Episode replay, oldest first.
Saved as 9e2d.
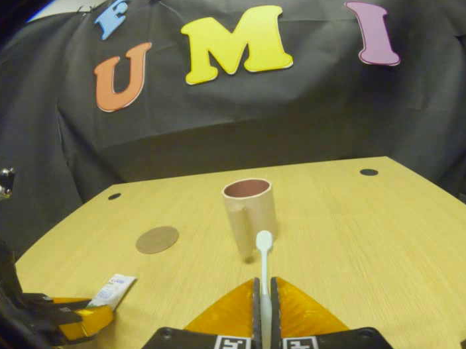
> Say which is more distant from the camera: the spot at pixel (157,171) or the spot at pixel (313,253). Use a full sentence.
Checking the spot at pixel (157,171) against the spot at pixel (313,253), the farther from the camera turns out to be the spot at pixel (157,171).
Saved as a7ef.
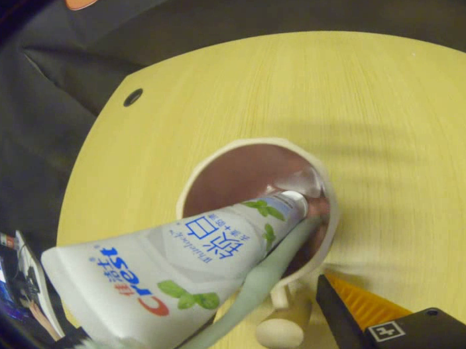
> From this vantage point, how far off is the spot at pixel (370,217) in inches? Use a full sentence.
From where the picture was taken, the spot at pixel (370,217) is about 6.5 inches away.
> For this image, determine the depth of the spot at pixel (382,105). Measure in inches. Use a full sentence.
The spot at pixel (382,105) is at a depth of 8.0 inches.
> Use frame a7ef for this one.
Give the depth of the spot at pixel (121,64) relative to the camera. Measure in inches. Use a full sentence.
The spot at pixel (121,64) is at a depth of 18.9 inches.
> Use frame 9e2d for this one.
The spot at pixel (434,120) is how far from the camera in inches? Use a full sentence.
The spot at pixel (434,120) sits 18.4 inches from the camera.
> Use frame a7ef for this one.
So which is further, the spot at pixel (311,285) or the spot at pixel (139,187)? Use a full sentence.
Of the spot at pixel (311,285) and the spot at pixel (139,187), the more remote from the camera is the spot at pixel (139,187).
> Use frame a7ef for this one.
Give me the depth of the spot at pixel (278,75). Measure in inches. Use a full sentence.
The distance from the camera to the spot at pixel (278,75) is 11.3 inches.
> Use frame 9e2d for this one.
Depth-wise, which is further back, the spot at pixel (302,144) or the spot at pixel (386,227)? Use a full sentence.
Between the spot at pixel (302,144) and the spot at pixel (386,227), the object deeper in the scene is the spot at pixel (302,144).
